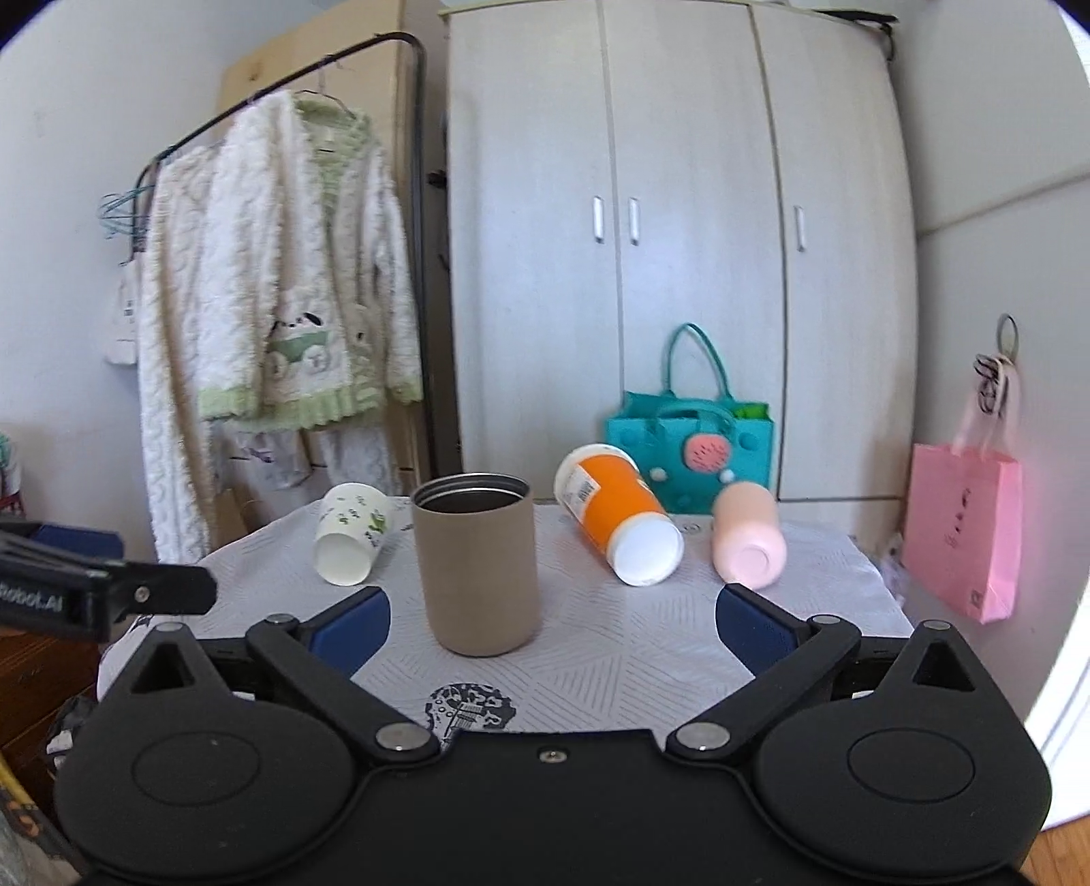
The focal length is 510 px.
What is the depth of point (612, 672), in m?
0.288
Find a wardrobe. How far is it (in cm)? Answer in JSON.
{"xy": [656, 164], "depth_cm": 88.5}
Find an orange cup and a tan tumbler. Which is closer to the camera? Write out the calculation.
Orange cup: at (599, 484), depth: about 43.1 cm
Tan tumbler: at (475, 521), depth: about 27.3 cm
Depths: 27.3 < 43.1
Closer: tan tumbler
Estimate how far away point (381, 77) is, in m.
0.957
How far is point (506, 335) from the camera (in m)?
1.027
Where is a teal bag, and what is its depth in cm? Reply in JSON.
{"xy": [690, 447], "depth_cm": 82.0}
